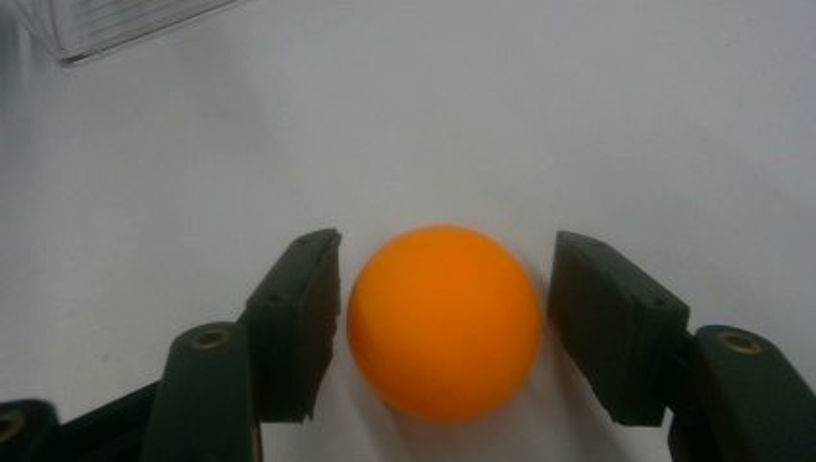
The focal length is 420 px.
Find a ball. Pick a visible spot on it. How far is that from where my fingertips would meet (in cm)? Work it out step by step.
Where the fingertips would meet: at (440, 263), depth ≈ 11.2 cm
Ball: at (443, 322), depth ≈ 7.5 cm
Ahead = object depth - fingertip depth = 7.5 - 11.2 = -3.7 cm
Right of the fingertips ≈ -0.2 cm
Down from the fingertips ≈ 0.8 cm
Distance = √(ahead² + right² + down²) = √((-3.7)² + (-0.2)² + 0.8²) = 3.8 cm
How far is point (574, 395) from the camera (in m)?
0.10
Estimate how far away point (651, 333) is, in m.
0.07
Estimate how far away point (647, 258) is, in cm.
11.5
